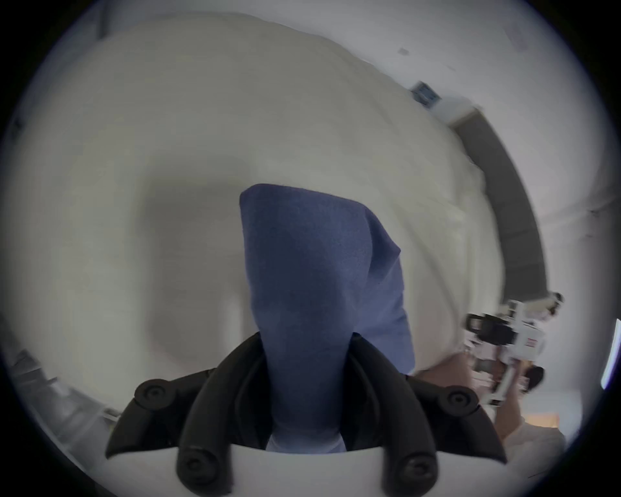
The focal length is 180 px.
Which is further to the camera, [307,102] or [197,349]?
[307,102]

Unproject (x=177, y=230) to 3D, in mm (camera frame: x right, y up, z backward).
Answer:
(-124, 17, -141)

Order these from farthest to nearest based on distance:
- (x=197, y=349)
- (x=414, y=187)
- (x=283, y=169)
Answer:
1. (x=414, y=187)
2. (x=283, y=169)
3. (x=197, y=349)

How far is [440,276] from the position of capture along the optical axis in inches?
12.80

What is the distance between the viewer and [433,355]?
0.285 metres

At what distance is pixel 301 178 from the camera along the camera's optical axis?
20.9 centimetres

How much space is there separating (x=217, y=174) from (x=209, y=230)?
0.061 meters

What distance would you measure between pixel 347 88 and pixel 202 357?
1.832 feet

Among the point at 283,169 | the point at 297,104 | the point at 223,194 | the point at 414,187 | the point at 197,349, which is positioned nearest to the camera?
the point at 197,349

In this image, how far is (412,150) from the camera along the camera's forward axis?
1.256 ft

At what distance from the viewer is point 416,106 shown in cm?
62.3

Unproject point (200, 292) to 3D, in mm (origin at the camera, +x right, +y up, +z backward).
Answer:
(-100, -39, -143)

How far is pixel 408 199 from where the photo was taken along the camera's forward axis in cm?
31.2

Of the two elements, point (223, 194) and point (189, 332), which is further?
point (223, 194)

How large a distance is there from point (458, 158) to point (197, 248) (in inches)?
43.17

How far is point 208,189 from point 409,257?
0.302 m

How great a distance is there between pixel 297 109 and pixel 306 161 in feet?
0.351

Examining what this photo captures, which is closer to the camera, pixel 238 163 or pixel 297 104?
pixel 238 163

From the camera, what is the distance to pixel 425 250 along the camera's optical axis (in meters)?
0.309

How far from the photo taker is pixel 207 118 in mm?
165

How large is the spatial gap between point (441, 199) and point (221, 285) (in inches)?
20.61

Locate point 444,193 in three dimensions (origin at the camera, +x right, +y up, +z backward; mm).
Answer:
(383, 158, -419)

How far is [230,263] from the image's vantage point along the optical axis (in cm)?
15.9
